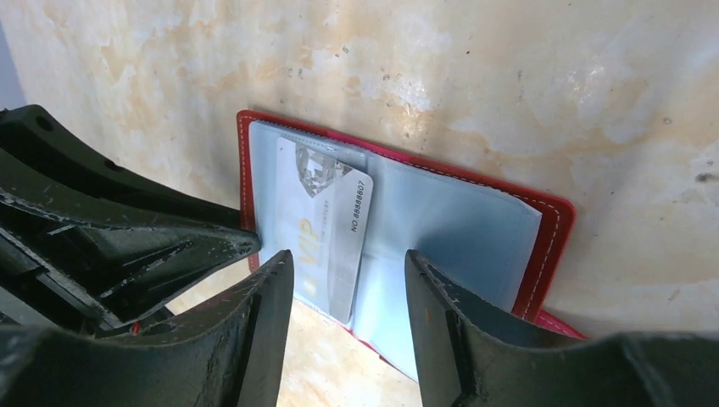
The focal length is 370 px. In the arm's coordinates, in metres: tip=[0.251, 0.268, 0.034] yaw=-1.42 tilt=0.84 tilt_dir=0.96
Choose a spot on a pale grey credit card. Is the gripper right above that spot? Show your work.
Pale grey credit card: pixel (326, 230)
Where the gripper would land: (373, 243)
Offset right in the picture ~ -0.025 m
Offset up in the picture ~ 0.002 m
Picture right, in the arm's axes = (cos(yaw), sin(yaw)) = (cos(-1.42), sin(-1.42)) = (0.150, -0.989)
Picture up, in the arm's axes = (-sin(yaw), cos(yaw)) = (0.989, 0.150)
Move = offset right * picture right + offset up * picture up = -0.025 * (0.150, -0.989) + 0.002 * (0.989, 0.150) = (-0.002, 0.025) m
Target = tip + move = (0.251, 0.268) + (-0.002, 0.025) = (0.249, 0.293) m
Length of the move = sqrt((-0.002)**2 + 0.025**2) = 0.025 m
Lined up (within 0.02 m)? 0.025 >= 0.02, so no
